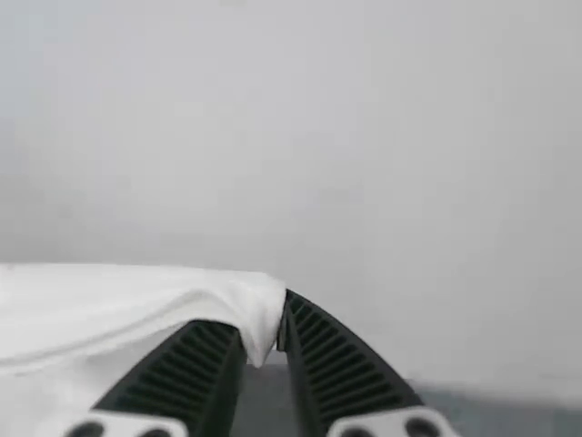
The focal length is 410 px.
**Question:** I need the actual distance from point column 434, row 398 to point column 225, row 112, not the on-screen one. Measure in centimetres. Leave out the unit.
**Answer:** 36.1

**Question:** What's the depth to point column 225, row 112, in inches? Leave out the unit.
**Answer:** 11.1

